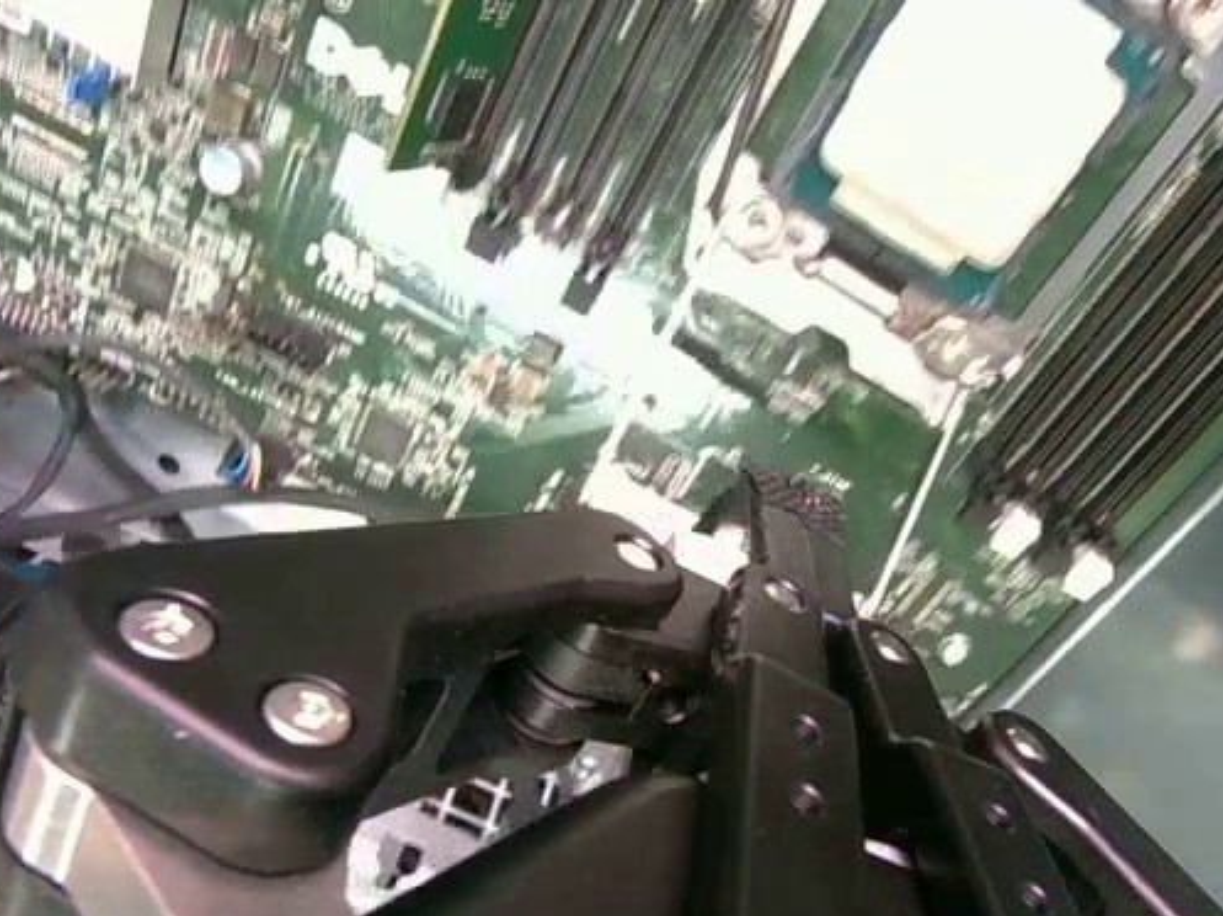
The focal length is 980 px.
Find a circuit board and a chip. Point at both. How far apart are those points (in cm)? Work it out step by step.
Circuit board: at (249, 220), depth ≈ 20.1 cm
Chip: at (151, 277), depth ≈ 20.9 cm
Difference across the image ≈ 2.7 cm
Depth difference = 20.9 − 20.1 = 0.8 cm
Total distance = √(difference across the image² + depth difference²) = √(2.7² + 0.8²) = 2.8 cm
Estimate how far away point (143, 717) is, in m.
0.062
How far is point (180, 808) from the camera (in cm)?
6.4
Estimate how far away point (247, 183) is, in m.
0.197
